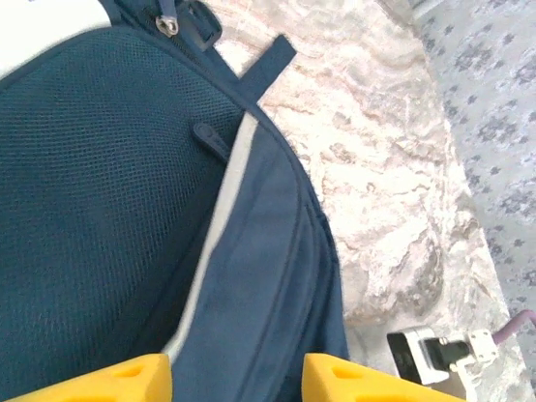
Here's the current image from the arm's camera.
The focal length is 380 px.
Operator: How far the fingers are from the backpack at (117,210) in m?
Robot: 0.110
